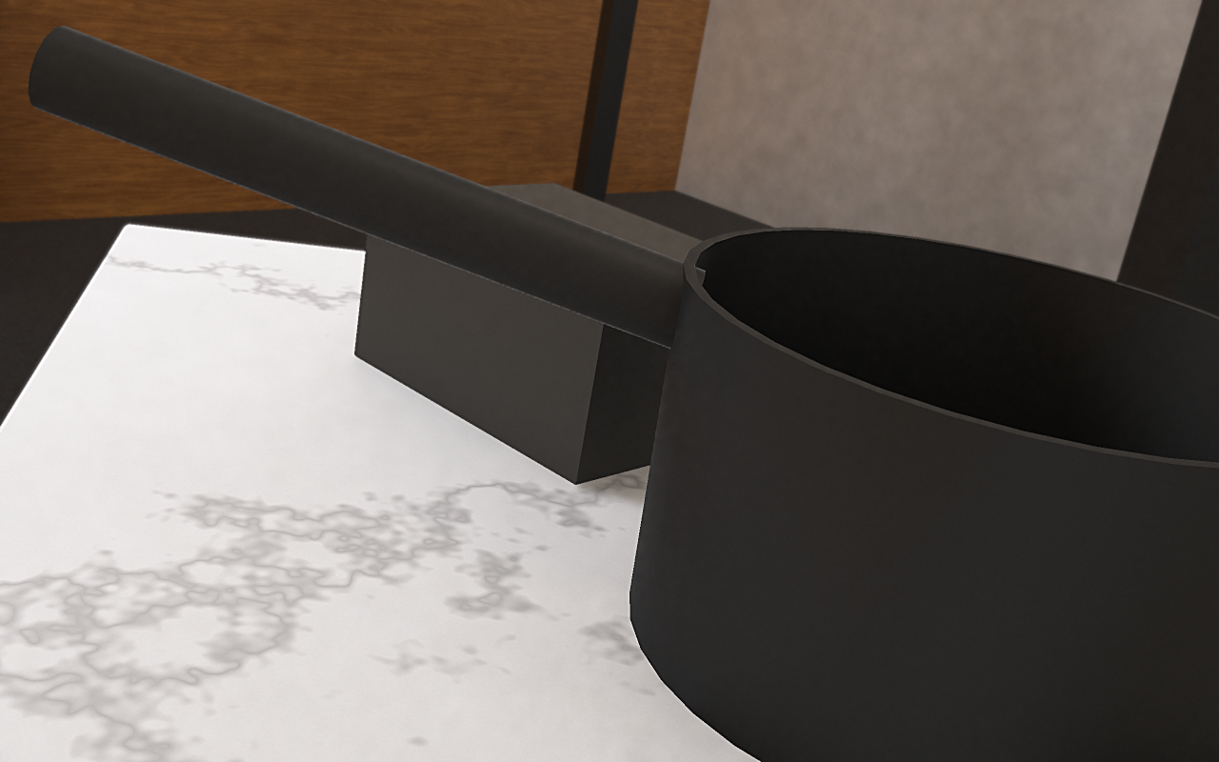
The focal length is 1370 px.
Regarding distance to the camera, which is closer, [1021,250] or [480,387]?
[480,387]

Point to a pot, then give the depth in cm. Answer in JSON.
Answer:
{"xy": [816, 481], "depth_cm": 29.1}

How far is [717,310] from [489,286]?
0.518ft

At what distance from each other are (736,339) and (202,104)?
0.473ft

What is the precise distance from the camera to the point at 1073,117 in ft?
10.297

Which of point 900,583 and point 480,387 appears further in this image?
point 480,387

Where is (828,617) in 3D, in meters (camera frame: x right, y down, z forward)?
(0.047, 0.051, 0.296)

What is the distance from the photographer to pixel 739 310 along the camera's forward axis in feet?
1.310

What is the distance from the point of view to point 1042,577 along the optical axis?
0.906ft

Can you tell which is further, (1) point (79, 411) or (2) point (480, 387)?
(2) point (480, 387)

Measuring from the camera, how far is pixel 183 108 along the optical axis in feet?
1.100

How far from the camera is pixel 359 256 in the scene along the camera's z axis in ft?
2.092

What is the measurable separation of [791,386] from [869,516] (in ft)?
0.104

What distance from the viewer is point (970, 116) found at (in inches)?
130.82

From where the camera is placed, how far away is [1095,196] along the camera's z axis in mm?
3126

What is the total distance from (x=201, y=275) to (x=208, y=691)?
0.302 metres

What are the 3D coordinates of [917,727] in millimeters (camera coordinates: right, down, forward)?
(66, 74, 294)

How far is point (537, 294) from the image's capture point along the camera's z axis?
1.135 feet
